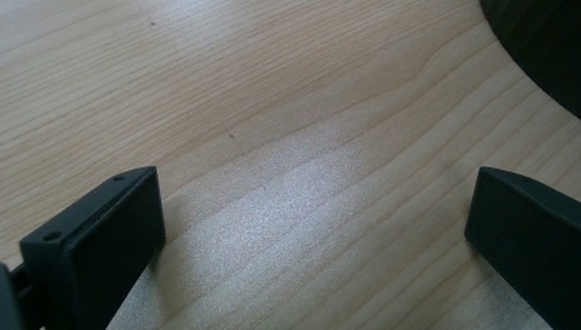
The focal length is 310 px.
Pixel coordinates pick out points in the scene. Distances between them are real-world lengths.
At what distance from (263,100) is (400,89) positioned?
5.5 cm

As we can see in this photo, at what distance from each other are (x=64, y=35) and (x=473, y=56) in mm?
177

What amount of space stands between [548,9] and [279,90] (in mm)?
101

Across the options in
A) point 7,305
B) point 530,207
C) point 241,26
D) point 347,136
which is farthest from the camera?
point 241,26

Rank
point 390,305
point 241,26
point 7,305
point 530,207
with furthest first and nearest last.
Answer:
point 241,26 > point 390,305 > point 530,207 > point 7,305

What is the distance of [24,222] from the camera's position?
0.099 meters

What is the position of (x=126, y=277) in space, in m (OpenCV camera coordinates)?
(-0.037, 0.026, 0.069)

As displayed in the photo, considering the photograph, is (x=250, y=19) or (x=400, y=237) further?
(x=250, y=19)

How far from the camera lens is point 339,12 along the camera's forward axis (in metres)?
0.142

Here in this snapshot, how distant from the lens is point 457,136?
116mm

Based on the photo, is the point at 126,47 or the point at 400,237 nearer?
the point at 400,237

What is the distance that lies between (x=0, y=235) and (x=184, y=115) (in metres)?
0.070

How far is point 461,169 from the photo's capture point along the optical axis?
0.110m

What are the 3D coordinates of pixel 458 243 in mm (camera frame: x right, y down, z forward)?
(54, 25, 99)

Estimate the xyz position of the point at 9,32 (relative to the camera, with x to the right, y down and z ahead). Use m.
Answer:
(-0.123, -0.058, 0.134)

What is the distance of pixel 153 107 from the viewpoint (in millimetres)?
118

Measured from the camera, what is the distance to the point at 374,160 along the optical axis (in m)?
0.111

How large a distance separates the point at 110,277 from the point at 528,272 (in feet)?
0.301

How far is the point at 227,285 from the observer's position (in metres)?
0.093

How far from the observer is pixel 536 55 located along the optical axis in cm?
12.1

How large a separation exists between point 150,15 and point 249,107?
69mm

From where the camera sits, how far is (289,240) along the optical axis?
9.9 centimetres

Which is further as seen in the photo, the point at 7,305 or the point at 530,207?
the point at 530,207
